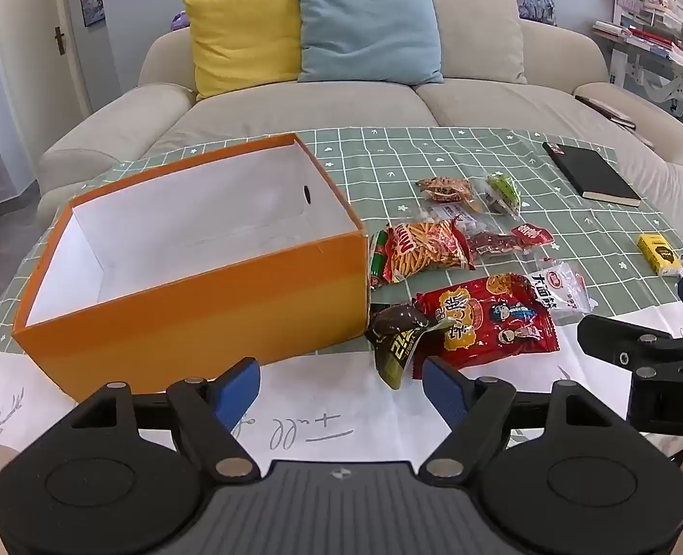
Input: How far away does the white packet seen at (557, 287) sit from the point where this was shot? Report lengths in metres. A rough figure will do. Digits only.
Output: 0.30
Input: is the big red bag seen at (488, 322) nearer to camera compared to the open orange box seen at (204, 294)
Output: No
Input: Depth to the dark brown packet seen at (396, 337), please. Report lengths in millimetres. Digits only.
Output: 274
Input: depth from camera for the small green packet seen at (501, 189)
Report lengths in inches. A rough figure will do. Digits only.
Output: 17
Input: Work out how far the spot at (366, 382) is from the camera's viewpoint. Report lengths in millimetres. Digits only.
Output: 287
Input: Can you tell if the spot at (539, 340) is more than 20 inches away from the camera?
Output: No
